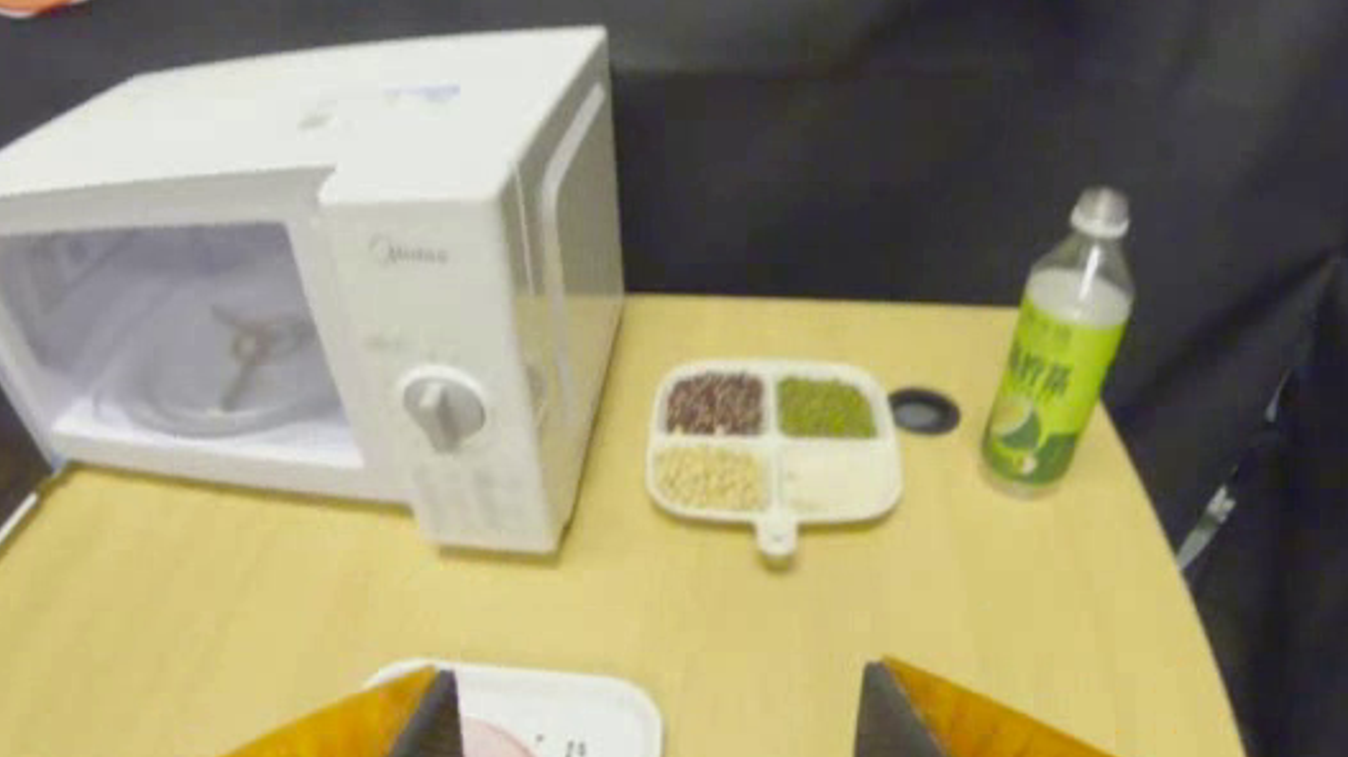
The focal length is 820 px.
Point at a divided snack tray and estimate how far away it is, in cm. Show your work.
Pixel: (771, 441)
Edge pixels: (648, 457), (901, 464)
Size in pixels = sqrt((901 - 648)**2 + (464 - 457)**2) = 253 px
True size ~ 16.1 cm
Depth = focal length * true size / size in pixels = 820 * 16.1 / 253 = 52.2 cm
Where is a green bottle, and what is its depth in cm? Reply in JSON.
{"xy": [1055, 351], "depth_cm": 39.2}
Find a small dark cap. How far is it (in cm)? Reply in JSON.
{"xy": [924, 410], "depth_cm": 54.7}
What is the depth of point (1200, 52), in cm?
51.0
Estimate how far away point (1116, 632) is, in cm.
36.6
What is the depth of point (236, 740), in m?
0.341
